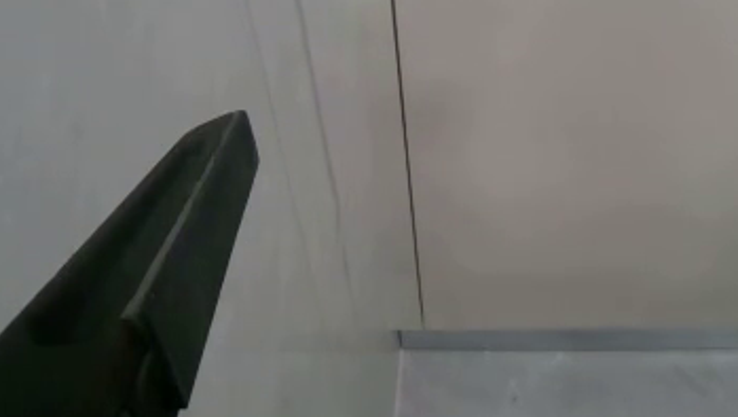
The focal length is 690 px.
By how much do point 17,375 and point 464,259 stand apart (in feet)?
2.109

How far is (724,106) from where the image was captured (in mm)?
542

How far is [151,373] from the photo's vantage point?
8.9 centimetres

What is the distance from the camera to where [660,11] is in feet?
1.593

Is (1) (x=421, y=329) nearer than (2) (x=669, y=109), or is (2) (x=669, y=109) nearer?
(2) (x=669, y=109)

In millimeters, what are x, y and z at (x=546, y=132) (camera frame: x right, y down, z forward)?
(155, -66, 580)

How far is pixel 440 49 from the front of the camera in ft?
1.744

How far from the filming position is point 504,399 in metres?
0.816

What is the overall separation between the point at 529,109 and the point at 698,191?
0.194m

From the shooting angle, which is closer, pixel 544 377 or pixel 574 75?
pixel 574 75

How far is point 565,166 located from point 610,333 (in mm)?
294

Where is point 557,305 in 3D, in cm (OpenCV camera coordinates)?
(21.0, 10.8, 75.1)

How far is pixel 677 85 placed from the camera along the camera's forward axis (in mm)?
532

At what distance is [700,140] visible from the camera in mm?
570

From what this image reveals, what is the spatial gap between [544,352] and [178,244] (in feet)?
2.650

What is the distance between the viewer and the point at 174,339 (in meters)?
0.094

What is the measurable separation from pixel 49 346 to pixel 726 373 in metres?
0.877

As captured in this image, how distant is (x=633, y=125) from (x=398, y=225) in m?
0.239

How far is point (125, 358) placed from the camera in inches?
3.25

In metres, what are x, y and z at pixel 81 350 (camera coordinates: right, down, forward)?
(-0.030, 0.015, 0.080)

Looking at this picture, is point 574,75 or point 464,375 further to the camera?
point 464,375
